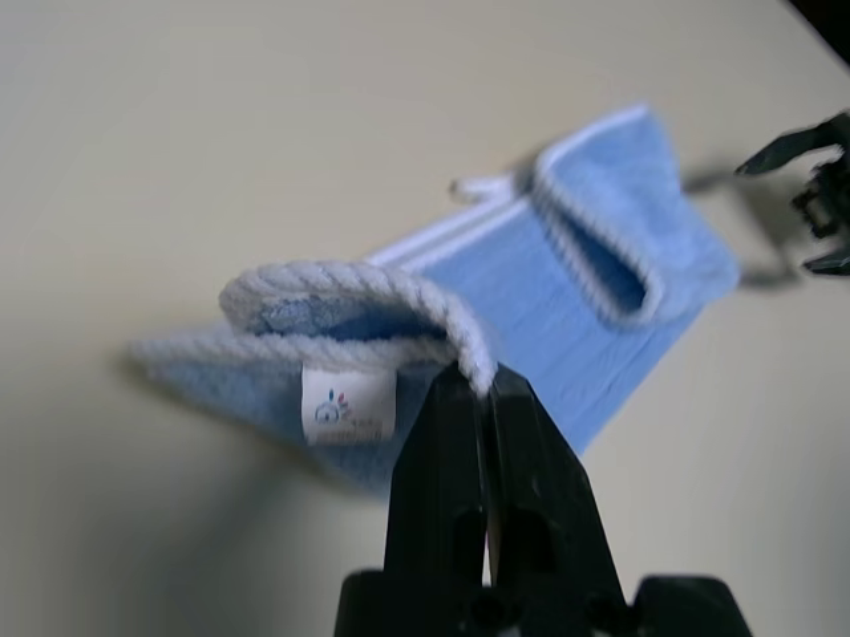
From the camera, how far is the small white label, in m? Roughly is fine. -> About 0.13 meters
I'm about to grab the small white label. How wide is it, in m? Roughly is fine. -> About 0.02 meters
